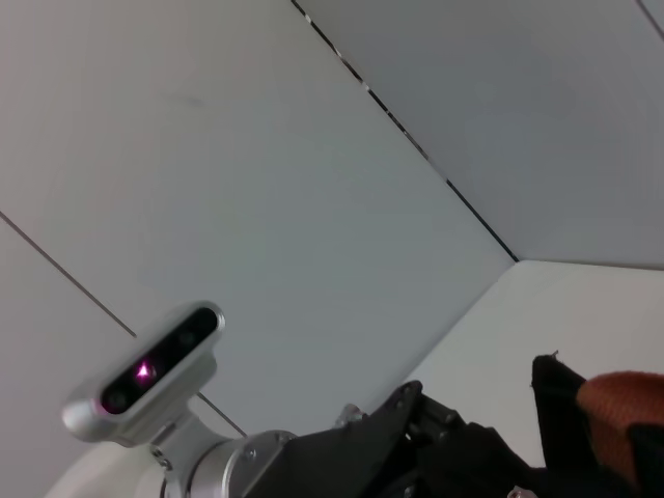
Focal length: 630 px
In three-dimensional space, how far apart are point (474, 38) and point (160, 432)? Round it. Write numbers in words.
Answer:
eighteen inches
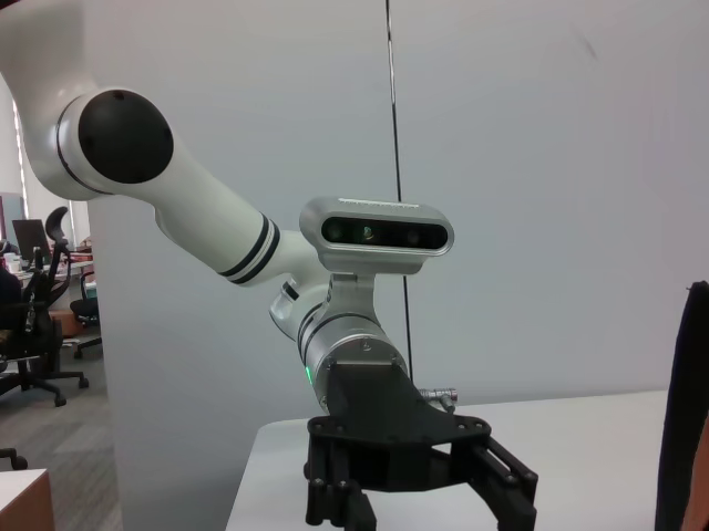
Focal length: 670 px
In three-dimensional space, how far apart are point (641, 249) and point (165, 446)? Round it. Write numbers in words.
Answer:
twenty-six inches
